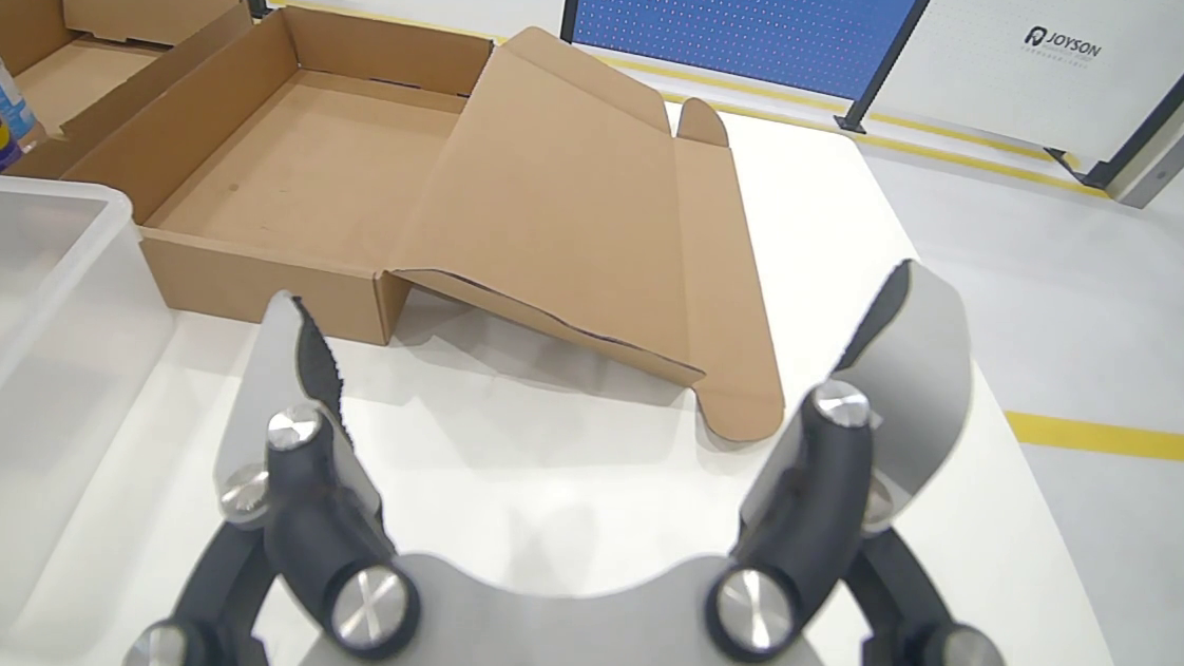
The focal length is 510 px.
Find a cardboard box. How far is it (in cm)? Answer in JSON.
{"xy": [337, 160], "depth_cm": 43.1}
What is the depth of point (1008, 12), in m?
2.044
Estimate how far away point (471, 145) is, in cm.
37.1
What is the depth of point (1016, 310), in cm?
168.2
